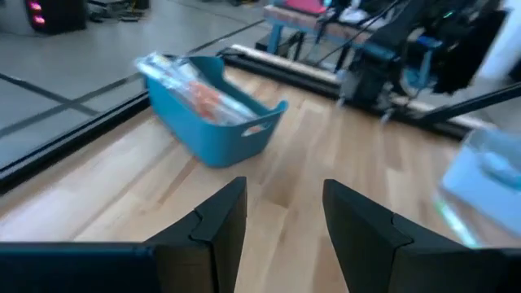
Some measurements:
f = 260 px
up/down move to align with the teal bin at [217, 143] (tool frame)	5 cm down
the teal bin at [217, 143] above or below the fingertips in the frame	above
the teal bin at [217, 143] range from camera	32 cm
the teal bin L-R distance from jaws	7 cm left
